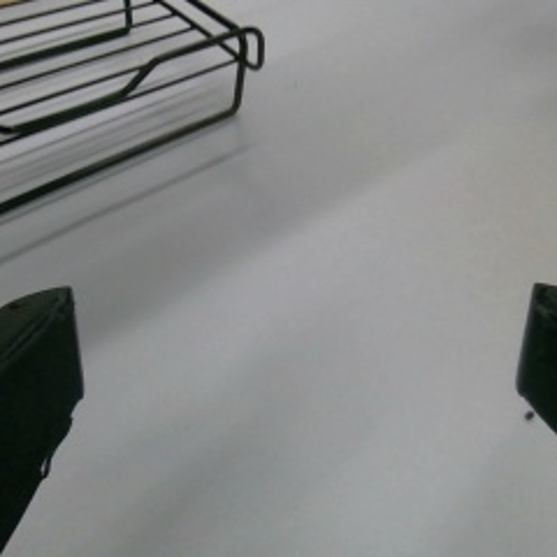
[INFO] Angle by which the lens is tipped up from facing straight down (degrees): 39
